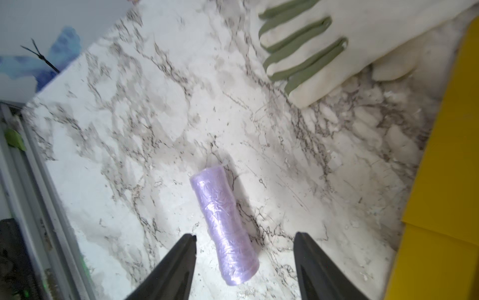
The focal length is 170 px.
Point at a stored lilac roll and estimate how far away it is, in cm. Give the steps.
Position in the image: (238, 260)
Endpoints: (208, 231), (240, 220)
Size in the image = √((240 - 208)² + (231 - 220)²) = 34 px
Actual size ≈ 3.2 cm
Depth = focal length · actual size / size in the image = 170 · 3.2 / 34 = 16.0 cm
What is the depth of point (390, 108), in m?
0.17
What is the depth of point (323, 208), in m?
0.17
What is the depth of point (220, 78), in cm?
21.1
